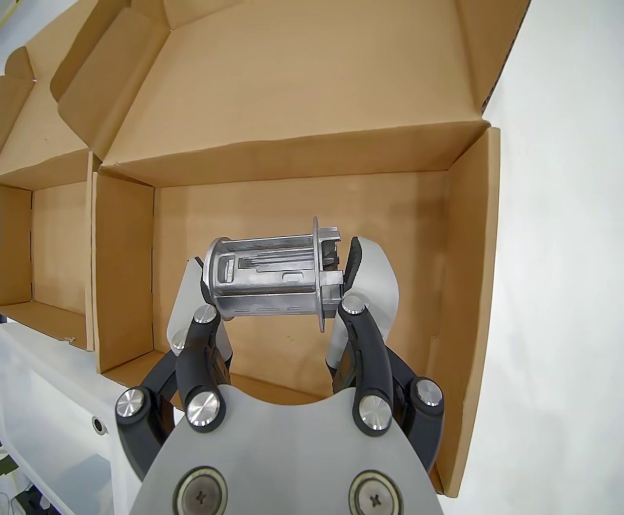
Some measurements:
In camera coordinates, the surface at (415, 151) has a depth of seventeen centimetres.
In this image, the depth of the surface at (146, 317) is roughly twenty-eight centimetres.
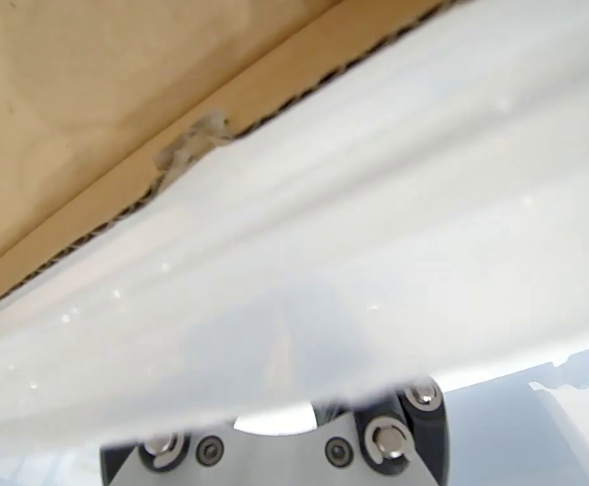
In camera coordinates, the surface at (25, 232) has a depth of thirteen centimetres.
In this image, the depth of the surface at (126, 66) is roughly nine centimetres.
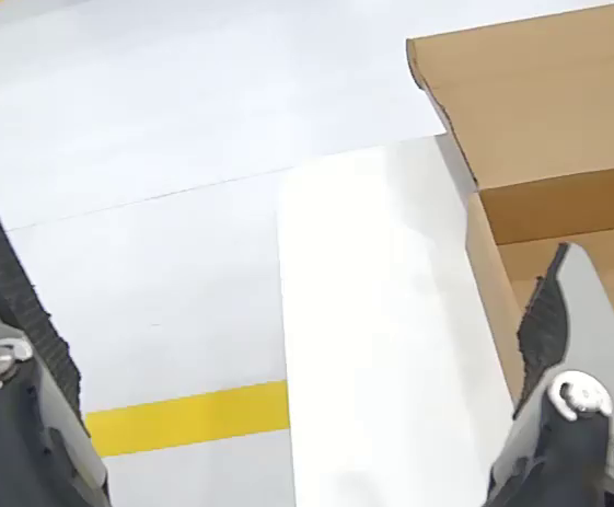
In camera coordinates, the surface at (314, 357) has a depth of forty centimetres.
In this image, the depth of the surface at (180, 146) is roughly one hundred fifty-six centimetres.
